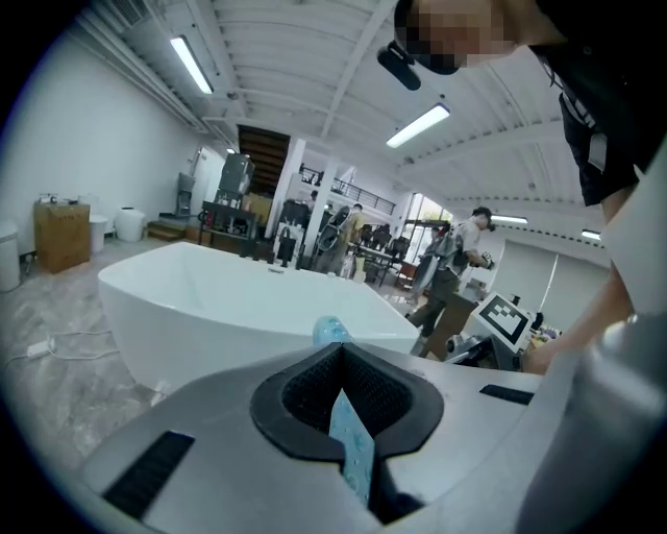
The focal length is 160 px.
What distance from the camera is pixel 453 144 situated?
1783mm

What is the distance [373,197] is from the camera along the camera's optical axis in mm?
5995

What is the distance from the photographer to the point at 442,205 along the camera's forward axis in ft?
12.579

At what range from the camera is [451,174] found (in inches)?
103.66

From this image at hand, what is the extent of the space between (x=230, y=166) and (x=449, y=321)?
432.8 centimetres

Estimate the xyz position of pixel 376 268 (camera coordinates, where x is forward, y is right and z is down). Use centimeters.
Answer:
(390.4, 103.0, 10.0)

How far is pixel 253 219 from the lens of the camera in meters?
2.504

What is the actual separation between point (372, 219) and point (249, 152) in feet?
15.923

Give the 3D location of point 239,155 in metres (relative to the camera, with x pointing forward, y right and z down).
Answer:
(2.634, -2.048, -2.306)

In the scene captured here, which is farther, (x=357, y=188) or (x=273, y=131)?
(x=357, y=188)

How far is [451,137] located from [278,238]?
10.707 ft

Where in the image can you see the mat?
(349, 443)

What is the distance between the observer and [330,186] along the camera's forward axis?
303.3 centimetres

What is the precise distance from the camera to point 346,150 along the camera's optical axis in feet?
9.492

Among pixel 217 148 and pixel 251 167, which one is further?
pixel 217 148

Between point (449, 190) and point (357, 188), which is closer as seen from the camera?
point (449, 190)

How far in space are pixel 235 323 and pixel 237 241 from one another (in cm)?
296.8

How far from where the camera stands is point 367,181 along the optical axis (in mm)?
5837
